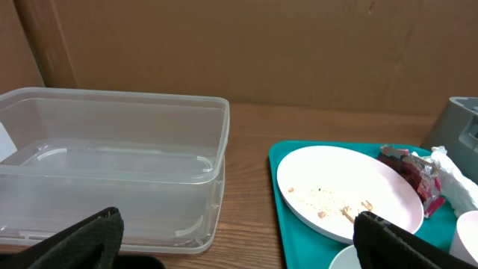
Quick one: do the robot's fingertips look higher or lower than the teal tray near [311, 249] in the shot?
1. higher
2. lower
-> 1. higher
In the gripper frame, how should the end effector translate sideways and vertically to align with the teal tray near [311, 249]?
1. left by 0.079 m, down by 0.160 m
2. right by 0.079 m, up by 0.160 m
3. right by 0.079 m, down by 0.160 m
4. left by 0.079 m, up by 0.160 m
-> 3. right by 0.079 m, down by 0.160 m
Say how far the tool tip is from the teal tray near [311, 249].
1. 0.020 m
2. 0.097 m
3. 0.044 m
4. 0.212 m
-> 4. 0.212 m
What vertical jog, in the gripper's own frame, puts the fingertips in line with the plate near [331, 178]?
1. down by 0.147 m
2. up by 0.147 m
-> 1. down by 0.147 m
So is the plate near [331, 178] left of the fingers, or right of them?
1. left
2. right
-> 2. right
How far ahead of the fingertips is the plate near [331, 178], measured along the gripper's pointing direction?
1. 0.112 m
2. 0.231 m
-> 2. 0.231 m
